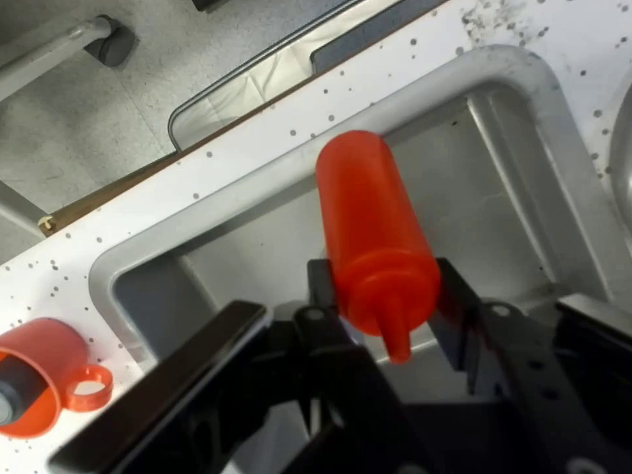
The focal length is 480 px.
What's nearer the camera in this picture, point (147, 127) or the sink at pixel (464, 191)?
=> The sink at pixel (464, 191)
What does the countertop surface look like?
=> White with dark speckles
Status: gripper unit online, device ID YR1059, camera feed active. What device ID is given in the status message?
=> YR1059
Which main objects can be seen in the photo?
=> Red squeeze bottle, orange-red mug, metal sink, black gripper
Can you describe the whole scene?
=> A black gripper holds a red squeeze bottle with a pointed nozzle over a metal sink. The sink is set in a white speckled countertop, and an orange-red mug with a dark object inside lies on its side at the left. A grey floor is visible beyond the counter's edge.
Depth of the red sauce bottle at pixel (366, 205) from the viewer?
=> 169 mm
